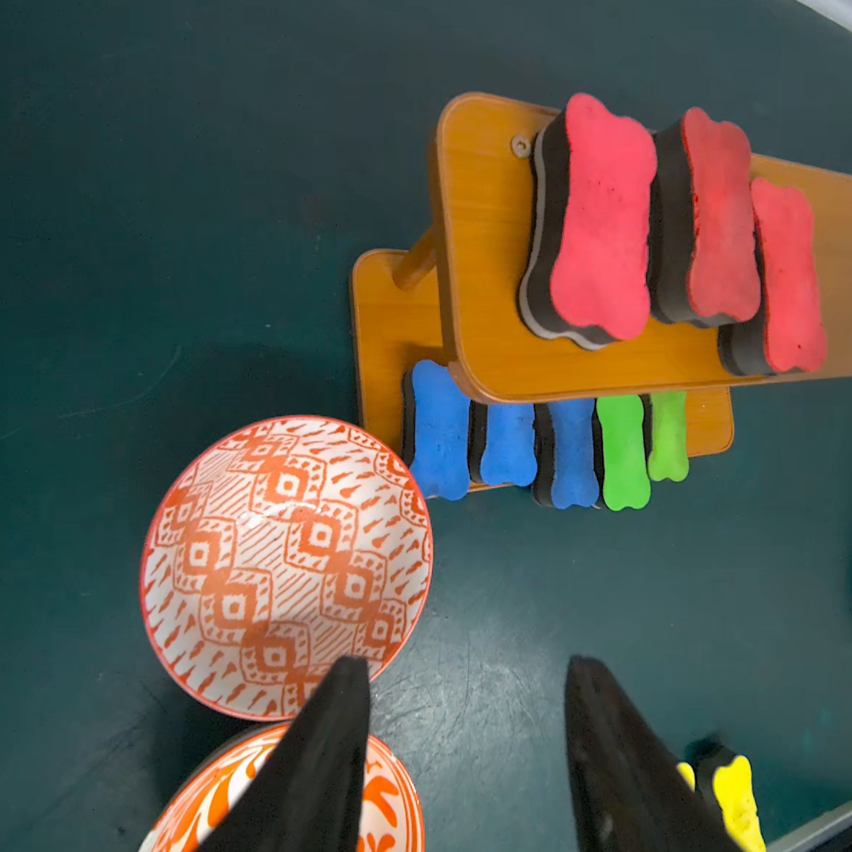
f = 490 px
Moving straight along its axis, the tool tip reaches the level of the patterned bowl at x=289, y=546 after 12.8 cm.
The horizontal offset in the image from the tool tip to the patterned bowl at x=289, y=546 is 9.0 cm left.
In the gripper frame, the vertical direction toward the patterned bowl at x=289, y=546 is down.
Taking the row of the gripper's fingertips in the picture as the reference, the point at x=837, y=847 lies below it.
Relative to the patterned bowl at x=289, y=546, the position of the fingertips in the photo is lower.
